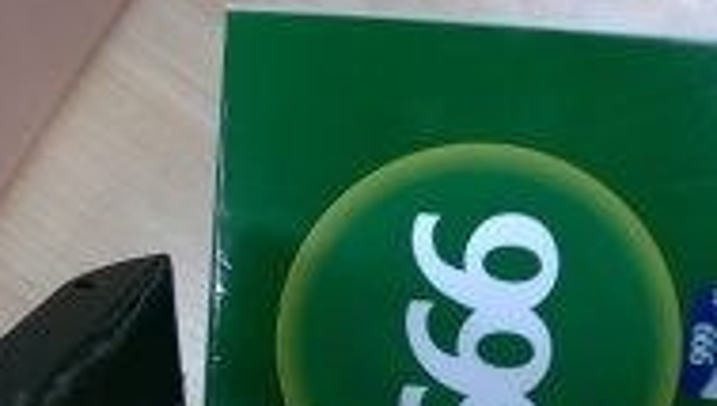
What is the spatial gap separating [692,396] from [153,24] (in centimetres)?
14.1

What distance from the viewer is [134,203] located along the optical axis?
193 mm

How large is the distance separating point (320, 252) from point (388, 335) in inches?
0.56

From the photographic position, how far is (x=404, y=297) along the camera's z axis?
0.356 ft

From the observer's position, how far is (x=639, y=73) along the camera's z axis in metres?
0.10

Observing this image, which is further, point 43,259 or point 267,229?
point 43,259

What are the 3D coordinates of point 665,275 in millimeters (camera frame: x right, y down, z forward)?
(40, 9, 105)

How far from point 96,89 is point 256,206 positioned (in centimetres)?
9.8

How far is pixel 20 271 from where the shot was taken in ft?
0.64

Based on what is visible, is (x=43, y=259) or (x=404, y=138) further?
(x=43, y=259)

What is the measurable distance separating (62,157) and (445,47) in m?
0.12

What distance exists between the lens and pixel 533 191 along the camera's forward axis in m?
0.11

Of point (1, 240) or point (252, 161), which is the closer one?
point (252, 161)

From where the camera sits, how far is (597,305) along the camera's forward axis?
106mm

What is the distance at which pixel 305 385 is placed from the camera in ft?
0.36

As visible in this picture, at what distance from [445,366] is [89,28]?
116 mm

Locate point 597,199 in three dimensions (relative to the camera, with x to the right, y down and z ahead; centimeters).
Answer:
(3.1, 0.0, 10.5)

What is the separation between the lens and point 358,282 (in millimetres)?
109

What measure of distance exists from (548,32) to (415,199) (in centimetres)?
2.8

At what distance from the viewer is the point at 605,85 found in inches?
4.14

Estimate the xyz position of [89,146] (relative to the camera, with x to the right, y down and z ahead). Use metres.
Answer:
(-0.061, -0.013, 0.194)
